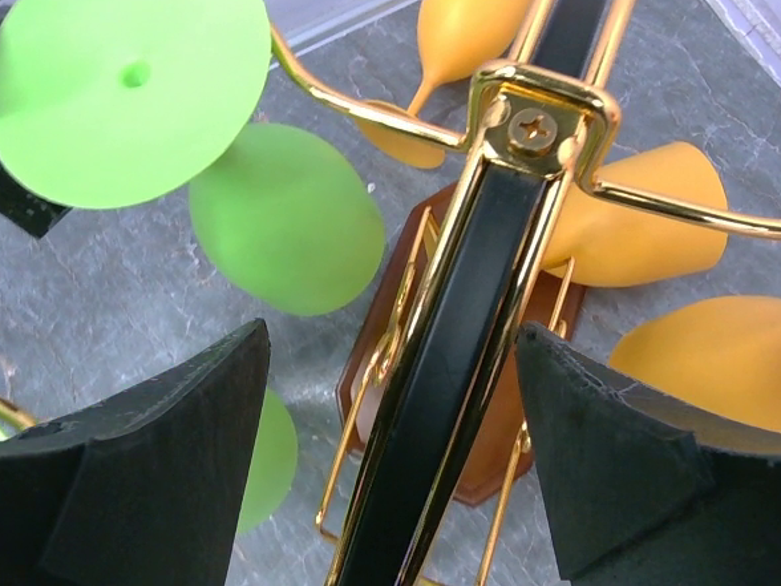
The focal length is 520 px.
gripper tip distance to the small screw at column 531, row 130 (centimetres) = 7.9
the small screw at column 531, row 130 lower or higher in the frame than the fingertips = higher
